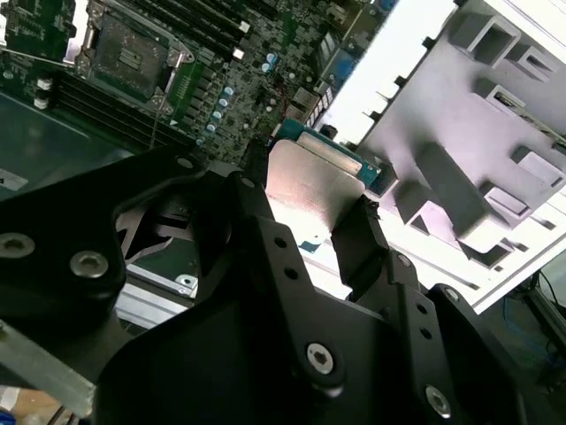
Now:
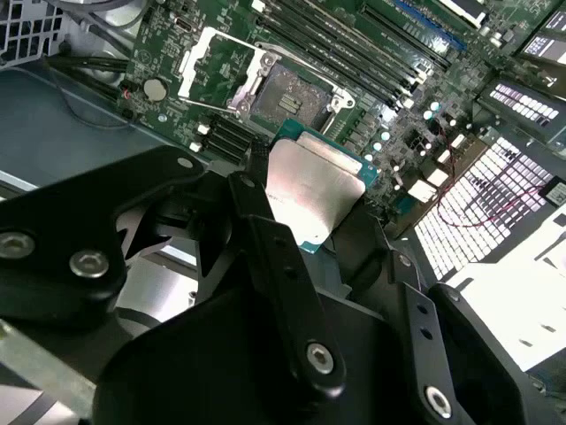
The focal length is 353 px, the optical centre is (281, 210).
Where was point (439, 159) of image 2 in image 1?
[286, 115]
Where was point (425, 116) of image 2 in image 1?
[263, 69]
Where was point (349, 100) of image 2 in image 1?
[189, 54]
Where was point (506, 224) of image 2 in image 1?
hidden
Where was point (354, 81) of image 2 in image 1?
[188, 34]
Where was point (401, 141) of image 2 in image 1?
[250, 97]
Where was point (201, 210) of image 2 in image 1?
on the gripper
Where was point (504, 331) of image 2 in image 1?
hidden
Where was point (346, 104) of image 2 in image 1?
[186, 59]
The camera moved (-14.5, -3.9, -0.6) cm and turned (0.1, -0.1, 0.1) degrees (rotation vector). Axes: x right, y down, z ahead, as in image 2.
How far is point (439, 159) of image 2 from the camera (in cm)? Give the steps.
In image 1: (286, 115)
Lens distortion: small
Corrected for the turn = (286, 115) rotated by (-0.1, 0.1, -0.1) degrees = (286, 116)
Parallax in x = 286 - 439 = -153 px
Pixels from centre = 286 - 281 = 5 px
Depth = (focal length * move right - pixels from centre * move ahead) / parallax = (353 * (-14.5) - 5 * (-0.6)) / (-153) = (-5118.5 - (-3)) / (-153) = -5115.5 / (-153) = 33.4 cm
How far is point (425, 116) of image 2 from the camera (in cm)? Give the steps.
In image 1: (263, 69)
Lens distortion: small
Corrected for the turn = (263, 69) rotated by (-0.1, 0.1, -0.1) degrees = (263, 70)
Parallax in x = 263 - 425 = -162 px
Pixels from centre = 263 - 281 = -18 px
Depth = (focal length * move right - pixels from centre * move ahead) / parallax = (353 * (-14.5) - (-18) * (-0.6)) / (-162) = (-5118.5 - 10.8) / (-162) = -5129.3 / (-162) = 31.7 cm
